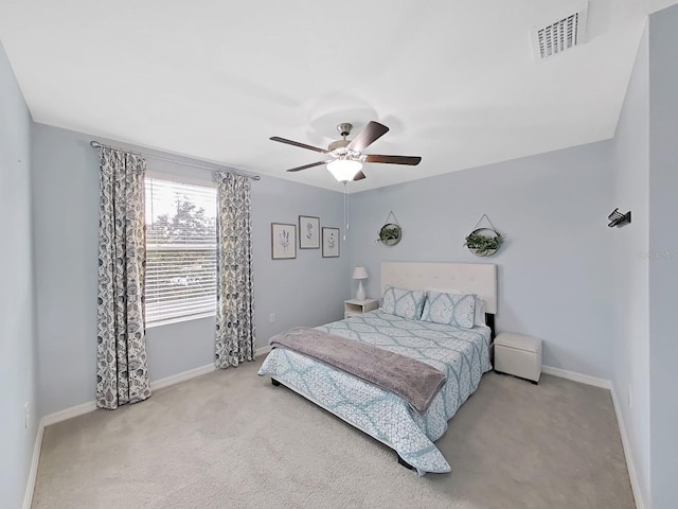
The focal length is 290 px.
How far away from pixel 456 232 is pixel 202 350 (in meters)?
3.55

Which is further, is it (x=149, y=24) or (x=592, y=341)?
(x=592, y=341)

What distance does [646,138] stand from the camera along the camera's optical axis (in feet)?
4.56

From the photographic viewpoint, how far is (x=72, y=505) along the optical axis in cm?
165

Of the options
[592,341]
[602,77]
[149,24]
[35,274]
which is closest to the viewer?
[149,24]

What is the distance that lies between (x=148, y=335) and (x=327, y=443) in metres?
2.12

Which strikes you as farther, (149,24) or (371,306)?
(371,306)

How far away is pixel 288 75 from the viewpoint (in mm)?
1754

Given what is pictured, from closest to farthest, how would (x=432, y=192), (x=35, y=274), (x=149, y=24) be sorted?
(x=149, y=24) < (x=35, y=274) < (x=432, y=192)

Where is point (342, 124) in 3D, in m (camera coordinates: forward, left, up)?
(2.33, -0.03, 1.06)

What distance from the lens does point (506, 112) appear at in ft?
7.37

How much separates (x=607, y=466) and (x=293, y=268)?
12.1 ft

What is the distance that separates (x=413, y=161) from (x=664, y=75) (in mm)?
1354

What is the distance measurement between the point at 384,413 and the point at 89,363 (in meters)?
2.65

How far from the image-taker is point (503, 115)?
89.8 inches

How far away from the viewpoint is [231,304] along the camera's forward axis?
3.50 metres

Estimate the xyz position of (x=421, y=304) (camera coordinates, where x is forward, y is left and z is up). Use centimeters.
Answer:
(380, -109, -67)

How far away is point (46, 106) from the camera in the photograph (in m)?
2.10

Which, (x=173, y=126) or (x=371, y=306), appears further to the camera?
(x=371, y=306)

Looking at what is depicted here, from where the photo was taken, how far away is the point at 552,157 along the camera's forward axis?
3.17 metres

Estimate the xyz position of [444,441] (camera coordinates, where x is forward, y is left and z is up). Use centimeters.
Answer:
(215, -80, -141)

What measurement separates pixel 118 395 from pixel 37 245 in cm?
147

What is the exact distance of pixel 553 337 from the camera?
10.5ft
